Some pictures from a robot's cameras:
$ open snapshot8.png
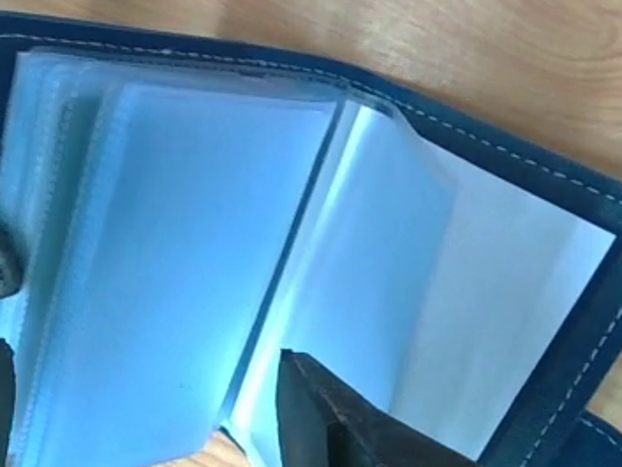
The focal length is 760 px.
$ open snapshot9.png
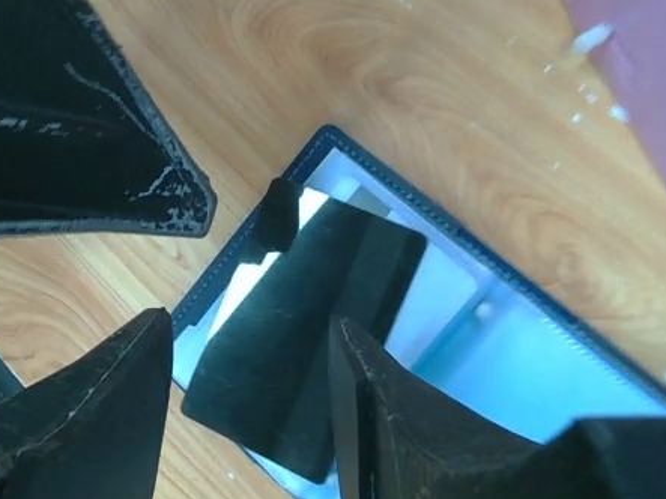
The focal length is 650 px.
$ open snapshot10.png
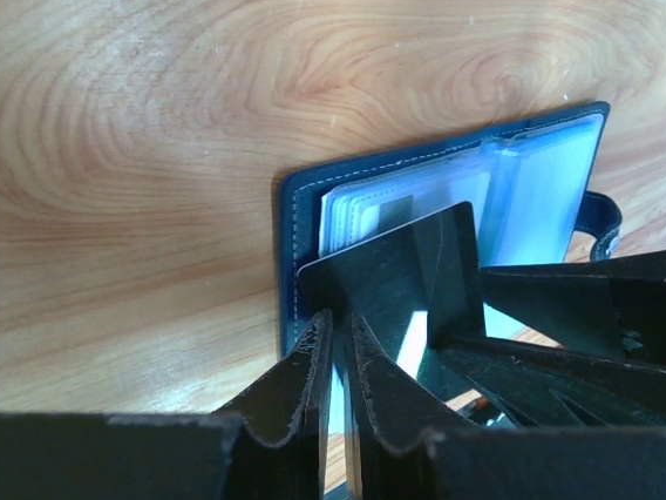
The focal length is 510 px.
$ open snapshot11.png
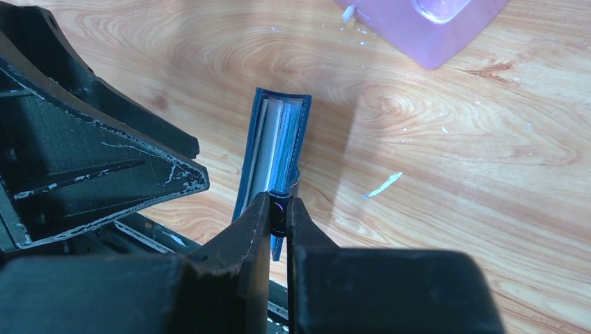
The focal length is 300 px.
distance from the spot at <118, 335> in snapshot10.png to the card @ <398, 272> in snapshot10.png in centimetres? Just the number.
8
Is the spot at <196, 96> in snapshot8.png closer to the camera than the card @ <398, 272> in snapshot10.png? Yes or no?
yes
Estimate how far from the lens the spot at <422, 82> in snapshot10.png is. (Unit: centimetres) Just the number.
15
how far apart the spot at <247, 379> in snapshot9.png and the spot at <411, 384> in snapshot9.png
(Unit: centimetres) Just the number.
12
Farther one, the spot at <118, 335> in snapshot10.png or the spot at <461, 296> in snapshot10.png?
spot at <461, 296> in snapshot10.png
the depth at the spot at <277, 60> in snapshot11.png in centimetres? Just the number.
23
